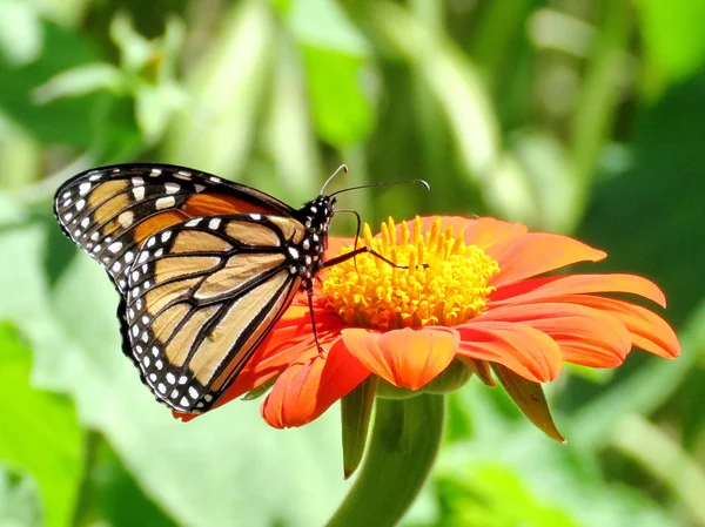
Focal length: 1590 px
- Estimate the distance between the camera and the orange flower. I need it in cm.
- 29 centimetres.
